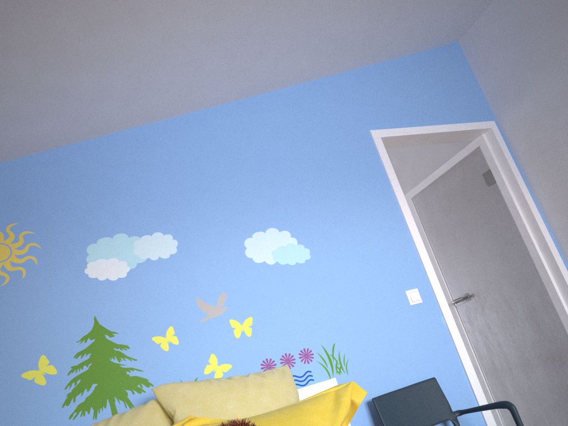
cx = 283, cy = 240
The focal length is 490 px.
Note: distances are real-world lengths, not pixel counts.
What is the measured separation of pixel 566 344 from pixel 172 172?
2603mm

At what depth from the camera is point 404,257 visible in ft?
8.93

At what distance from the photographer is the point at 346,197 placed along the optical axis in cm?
275

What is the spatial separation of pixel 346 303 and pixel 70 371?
51.3 inches

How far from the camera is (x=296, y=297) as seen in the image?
2.41m

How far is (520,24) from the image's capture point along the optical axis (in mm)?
3155

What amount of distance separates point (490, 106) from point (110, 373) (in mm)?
3000

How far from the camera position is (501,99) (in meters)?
3.37

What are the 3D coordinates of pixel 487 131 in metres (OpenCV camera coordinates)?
(1.41, -0.75, 3.40)

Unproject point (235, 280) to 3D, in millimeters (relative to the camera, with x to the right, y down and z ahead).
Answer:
(-232, 195, 2345)

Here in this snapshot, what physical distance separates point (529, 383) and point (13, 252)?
10.6 feet

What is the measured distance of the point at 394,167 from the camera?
4.55m

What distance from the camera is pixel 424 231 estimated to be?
4.04 meters

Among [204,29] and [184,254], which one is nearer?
[204,29]

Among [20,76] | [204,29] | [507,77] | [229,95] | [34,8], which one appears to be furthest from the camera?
[507,77]

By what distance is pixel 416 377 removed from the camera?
2460 mm

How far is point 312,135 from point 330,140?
0.37 ft

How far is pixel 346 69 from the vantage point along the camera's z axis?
3103 millimetres

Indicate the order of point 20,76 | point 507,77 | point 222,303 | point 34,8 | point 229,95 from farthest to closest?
point 507,77
point 229,95
point 222,303
point 20,76
point 34,8

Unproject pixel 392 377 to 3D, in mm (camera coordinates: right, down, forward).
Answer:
(537, 677, 2418)

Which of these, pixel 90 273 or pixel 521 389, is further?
pixel 521 389

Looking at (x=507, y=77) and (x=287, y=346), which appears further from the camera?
(x=507, y=77)

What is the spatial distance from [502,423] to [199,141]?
9.63 feet
